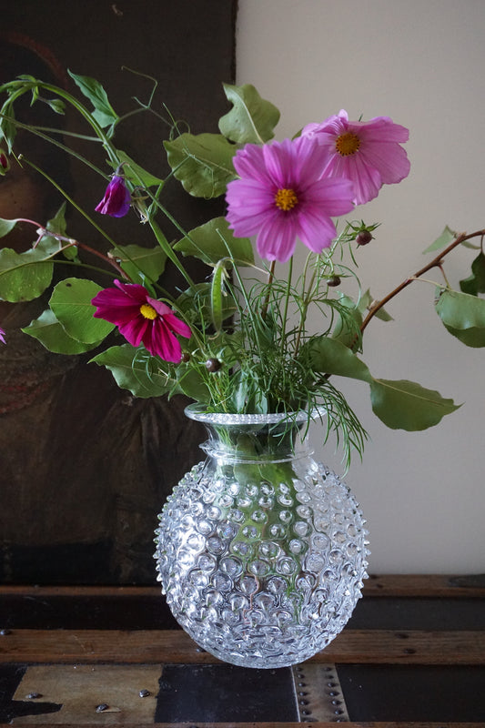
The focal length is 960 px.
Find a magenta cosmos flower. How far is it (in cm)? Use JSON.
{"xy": [286, 197], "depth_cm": 59.9}
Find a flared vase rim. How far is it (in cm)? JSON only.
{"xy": [249, 419], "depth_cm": 71.7}
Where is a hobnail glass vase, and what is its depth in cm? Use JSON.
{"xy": [260, 543], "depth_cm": 72.1}
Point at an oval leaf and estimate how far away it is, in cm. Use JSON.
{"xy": [408, 404], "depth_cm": 78.4}
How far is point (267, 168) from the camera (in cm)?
59.8
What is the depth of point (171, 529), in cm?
76.0
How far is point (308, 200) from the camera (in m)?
0.604
